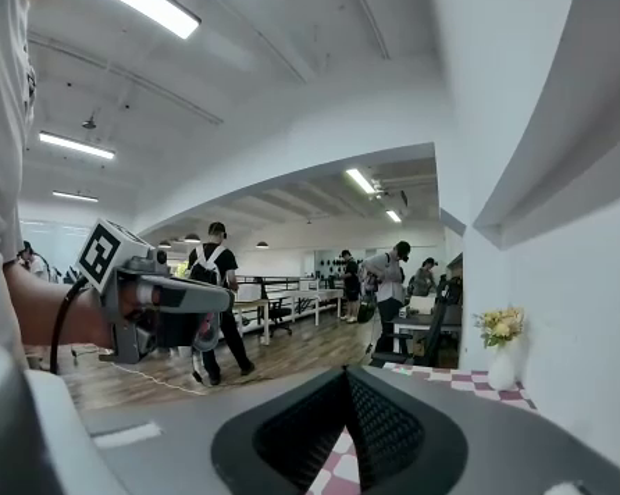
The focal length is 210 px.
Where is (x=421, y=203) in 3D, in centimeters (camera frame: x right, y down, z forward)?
(276.6, -115.7, 476.8)

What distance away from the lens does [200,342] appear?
25.6 centimetres

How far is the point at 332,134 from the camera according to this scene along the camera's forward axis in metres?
1.783

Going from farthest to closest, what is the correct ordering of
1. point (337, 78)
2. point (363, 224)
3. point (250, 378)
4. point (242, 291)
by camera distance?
point (363, 224) → point (242, 291) → point (250, 378) → point (337, 78)

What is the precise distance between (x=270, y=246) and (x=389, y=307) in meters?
4.088

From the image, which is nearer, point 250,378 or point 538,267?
point 538,267

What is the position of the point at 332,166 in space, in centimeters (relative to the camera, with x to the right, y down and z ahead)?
(19.0, -73.4, 184.2)

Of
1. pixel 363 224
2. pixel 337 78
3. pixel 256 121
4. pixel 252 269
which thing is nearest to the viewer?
pixel 337 78

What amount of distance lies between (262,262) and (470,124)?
5416mm

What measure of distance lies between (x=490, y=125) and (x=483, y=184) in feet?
0.877

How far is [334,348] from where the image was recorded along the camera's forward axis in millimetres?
3183

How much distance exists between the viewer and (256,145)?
7.834 ft

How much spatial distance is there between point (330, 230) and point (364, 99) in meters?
3.801

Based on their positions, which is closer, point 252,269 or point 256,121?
point 256,121

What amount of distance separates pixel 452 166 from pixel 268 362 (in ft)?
9.805

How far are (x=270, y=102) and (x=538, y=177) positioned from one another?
9.123ft

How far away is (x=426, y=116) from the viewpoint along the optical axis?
1319 mm

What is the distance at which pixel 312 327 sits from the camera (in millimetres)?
4493

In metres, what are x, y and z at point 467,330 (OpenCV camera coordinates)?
(0.893, 0.472, 0.934)

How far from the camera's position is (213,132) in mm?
3052

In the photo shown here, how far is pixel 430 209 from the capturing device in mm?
4665

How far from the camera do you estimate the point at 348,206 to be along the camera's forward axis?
5.135m

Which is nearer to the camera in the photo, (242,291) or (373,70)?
(373,70)
